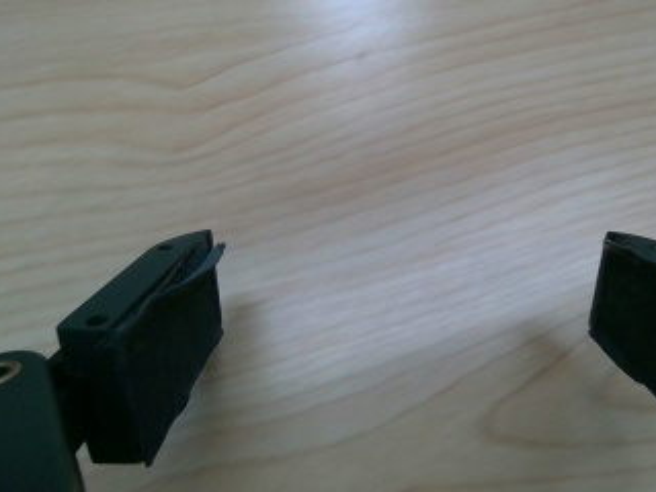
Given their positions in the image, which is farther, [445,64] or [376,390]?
[445,64]

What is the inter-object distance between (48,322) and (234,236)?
0.160 ft

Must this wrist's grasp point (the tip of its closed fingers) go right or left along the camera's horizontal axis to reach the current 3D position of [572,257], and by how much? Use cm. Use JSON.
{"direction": "right", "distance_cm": 4.7}

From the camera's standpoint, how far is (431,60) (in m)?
0.148

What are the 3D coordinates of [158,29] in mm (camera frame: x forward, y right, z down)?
(159, -59, -76)

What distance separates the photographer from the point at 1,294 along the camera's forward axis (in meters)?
0.116

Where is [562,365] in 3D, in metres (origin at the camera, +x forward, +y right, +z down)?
(0.102, 0.056, 0.029)

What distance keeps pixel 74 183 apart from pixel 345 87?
0.280 feet

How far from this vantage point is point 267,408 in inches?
3.98

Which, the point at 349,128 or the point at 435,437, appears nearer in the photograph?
the point at 435,437

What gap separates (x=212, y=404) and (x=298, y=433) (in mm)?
21

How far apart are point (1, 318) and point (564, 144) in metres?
0.160

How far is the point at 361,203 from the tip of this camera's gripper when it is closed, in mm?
21

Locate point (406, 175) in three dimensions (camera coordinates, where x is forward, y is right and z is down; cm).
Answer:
(12.8, 2.3, -2.1)

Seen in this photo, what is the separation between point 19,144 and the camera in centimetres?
13.8

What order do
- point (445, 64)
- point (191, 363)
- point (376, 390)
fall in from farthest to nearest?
1. point (445, 64)
2. point (376, 390)
3. point (191, 363)

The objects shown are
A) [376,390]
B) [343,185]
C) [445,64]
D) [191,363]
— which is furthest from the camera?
[445,64]

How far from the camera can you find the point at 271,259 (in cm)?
11.8

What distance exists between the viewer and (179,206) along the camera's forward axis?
126mm

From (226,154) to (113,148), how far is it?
34 millimetres

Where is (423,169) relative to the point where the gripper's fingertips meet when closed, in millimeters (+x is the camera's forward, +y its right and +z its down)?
(18, 10, -24)

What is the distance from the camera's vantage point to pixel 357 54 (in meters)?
0.151

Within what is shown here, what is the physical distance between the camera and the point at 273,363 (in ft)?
0.346

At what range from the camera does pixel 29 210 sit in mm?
127

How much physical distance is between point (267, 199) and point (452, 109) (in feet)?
0.213

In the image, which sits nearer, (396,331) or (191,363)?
(191,363)

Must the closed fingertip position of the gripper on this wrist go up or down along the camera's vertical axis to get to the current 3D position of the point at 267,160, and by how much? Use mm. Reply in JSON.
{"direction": "up", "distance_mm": 27}
